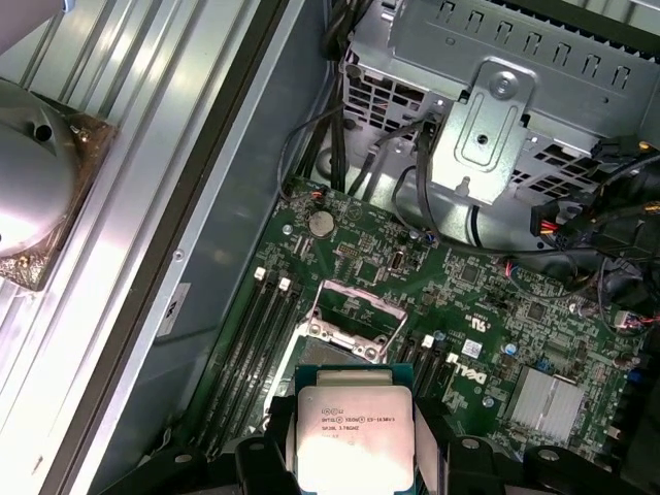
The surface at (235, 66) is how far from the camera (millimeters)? That's 183 mm.
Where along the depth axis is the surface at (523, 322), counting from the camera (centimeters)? That's 31.5 cm.
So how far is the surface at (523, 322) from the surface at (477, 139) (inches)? That's roughly 6.0 in.
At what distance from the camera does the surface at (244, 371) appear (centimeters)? Approximately 31.5 cm.
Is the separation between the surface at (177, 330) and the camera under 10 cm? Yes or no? no
